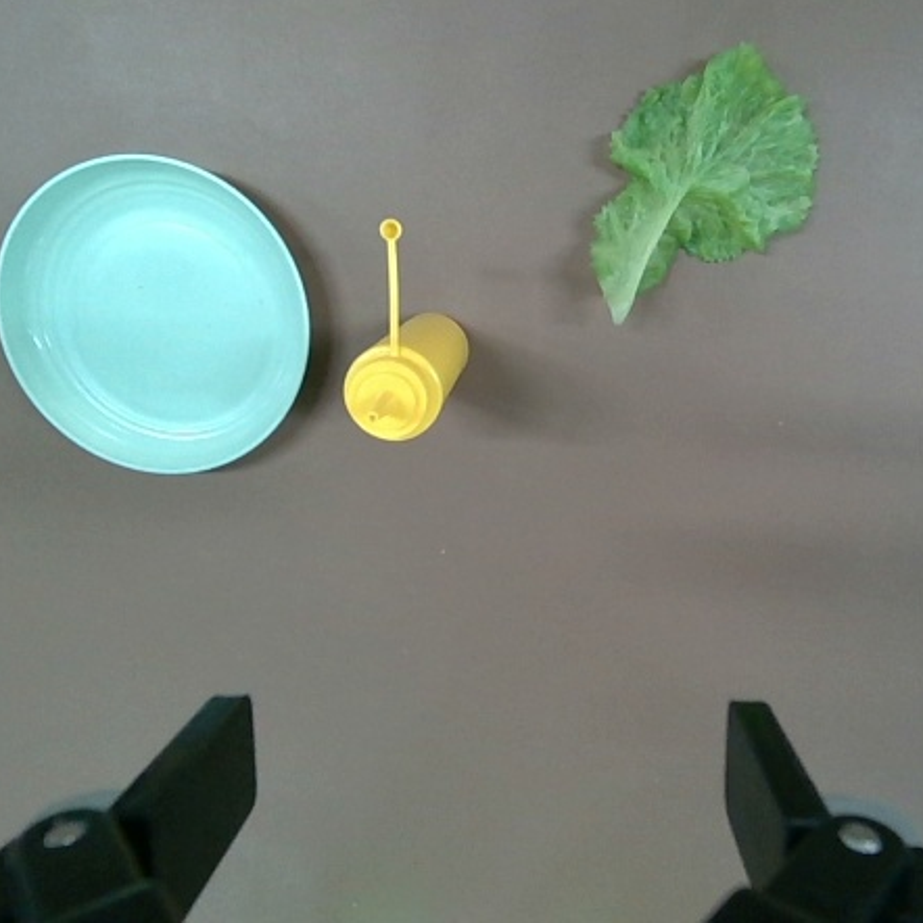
The mint-green plate: how wide (meters)? 0.199
Tell me: the green lettuce leaf or the yellow squeeze bottle, which is nearer the camera? yellow squeeze bottle
